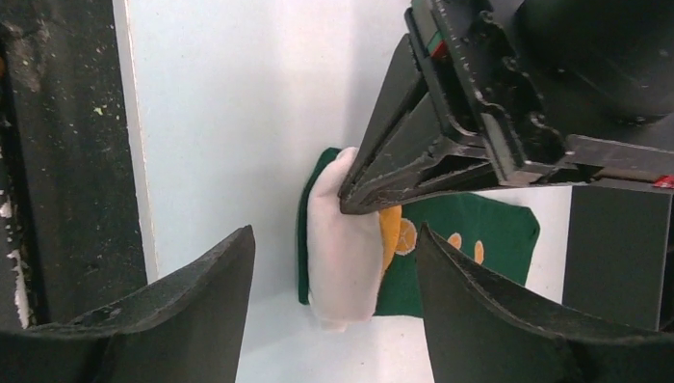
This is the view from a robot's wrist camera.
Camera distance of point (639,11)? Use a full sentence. Along the camera's viewing axis, point (639,11) is 98 mm out.
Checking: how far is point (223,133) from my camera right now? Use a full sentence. The estimated depth of point (223,133) from the camera is 168 mm.
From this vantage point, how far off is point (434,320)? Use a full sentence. The photo places point (434,320) at a depth of 120 mm.
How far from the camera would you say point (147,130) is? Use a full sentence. The depth at point (147,130) is 150 mm.
